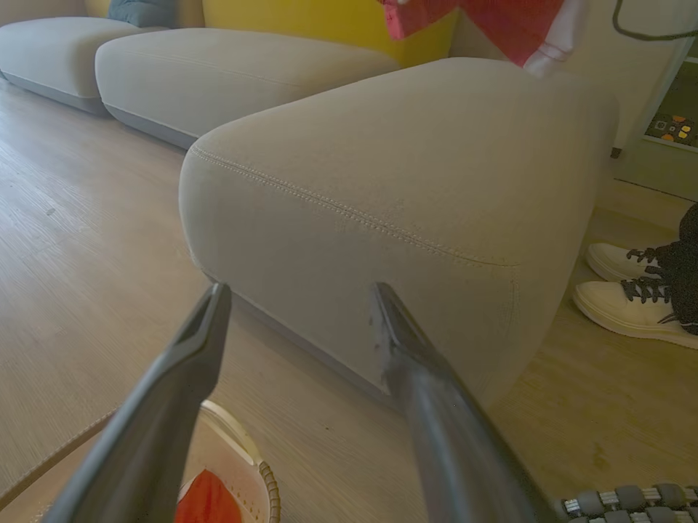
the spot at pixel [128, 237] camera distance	87.2 centimeters.
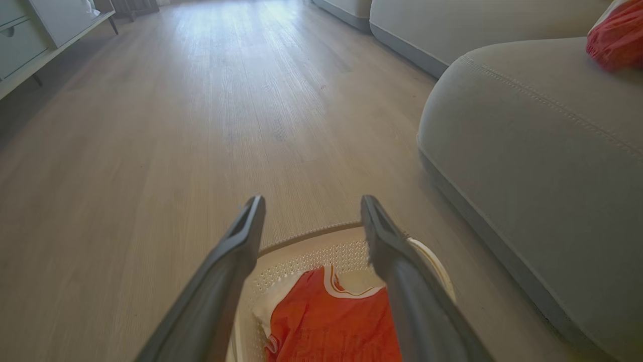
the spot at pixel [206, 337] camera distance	5.6 centimeters.
